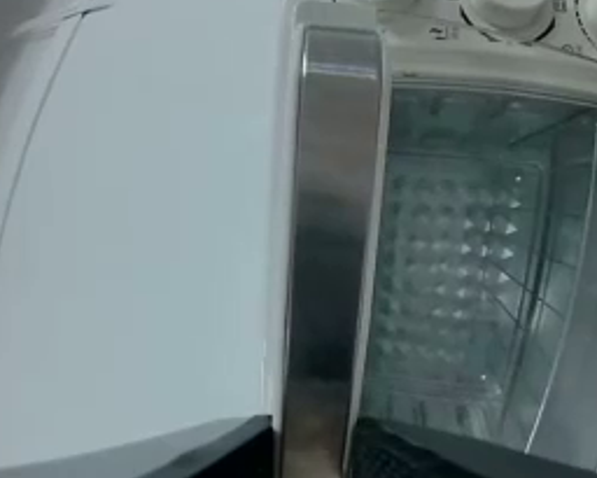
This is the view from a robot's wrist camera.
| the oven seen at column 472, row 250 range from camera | 37.8 centimeters |
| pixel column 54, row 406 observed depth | 79.2 centimeters |
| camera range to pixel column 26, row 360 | 85.0 centimeters |
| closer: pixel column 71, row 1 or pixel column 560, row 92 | pixel column 560, row 92 |
